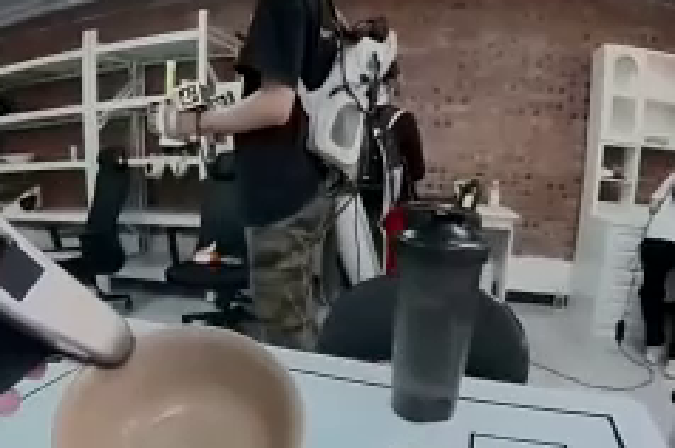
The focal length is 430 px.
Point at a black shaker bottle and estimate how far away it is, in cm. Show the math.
Pixel: (443, 250)
Edges: (397, 312), (474, 316)
Span in pixels = sqrt((474 - 397)^2 + (316 - 312)^2) = 77 px
Physical span: about 7.1 cm
Distance from the camera = focal length * physical span / span in pixels = 430 * 7.1 / 77 = 39.6 cm
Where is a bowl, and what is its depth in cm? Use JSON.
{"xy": [199, 415], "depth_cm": 22.1}
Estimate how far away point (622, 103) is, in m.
2.50
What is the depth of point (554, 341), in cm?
255.0
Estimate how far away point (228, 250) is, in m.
2.51
